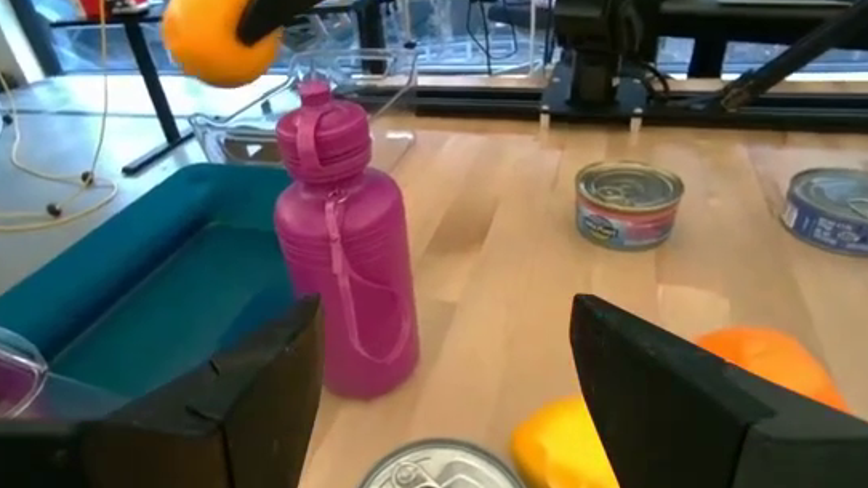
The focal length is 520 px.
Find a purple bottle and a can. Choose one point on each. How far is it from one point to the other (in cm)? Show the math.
Purple bottle: pixel (341, 221), depth ~ 26.4 cm
Can: pixel (438, 476), depth ~ 25.5 cm
Gap in the image plane ~ 13.5 cm
Depth gap = 26.4 - 25.5 = 0.9 cm
Distance = sqrt(gap in the image plane**2 + depth gap**2) = sqrt(13.5**2 + 0.9**2) = 13.5 cm
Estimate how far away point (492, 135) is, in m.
0.652
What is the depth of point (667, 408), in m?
0.073
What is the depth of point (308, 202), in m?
0.271
